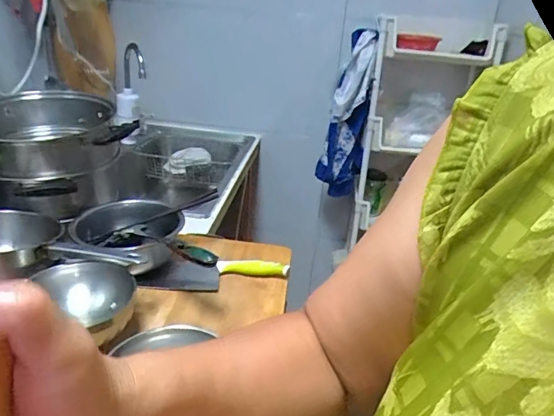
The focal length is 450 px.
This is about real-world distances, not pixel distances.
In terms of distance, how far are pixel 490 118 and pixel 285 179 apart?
1562 millimetres

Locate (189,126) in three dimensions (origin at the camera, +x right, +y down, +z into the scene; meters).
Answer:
(-0.315, -0.296, 1.642)

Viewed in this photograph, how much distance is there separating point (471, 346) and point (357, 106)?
3.759 ft

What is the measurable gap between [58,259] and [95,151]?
22.3cm

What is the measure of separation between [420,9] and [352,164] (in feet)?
2.542

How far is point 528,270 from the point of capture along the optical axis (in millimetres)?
195

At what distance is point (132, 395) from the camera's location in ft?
0.759

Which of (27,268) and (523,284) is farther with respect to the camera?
(27,268)

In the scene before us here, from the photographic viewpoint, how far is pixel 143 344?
21.03 inches

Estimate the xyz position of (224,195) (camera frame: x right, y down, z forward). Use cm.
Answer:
(-13.0, -3.1, 112.6)

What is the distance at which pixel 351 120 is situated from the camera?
1319 millimetres

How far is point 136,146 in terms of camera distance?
1.478 meters

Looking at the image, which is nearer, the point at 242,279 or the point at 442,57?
the point at 242,279

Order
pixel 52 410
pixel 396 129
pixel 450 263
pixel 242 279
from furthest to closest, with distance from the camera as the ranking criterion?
pixel 396 129, pixel 242 279, pixel 450 263, pixel 52 410

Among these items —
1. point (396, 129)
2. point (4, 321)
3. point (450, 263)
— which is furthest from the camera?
point (396, 129)

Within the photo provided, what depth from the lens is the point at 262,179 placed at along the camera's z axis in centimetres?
171.0

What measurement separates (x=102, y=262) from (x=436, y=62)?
114.2 cm

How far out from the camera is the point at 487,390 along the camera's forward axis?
194 millimetres

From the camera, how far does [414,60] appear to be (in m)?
1.338

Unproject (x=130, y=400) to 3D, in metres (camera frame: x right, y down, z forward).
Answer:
(-0.074, 0.097, 0.230)

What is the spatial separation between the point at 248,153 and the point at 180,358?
3.802 ft

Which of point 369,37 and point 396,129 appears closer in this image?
point 369,37

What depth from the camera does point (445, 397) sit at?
0.209 m
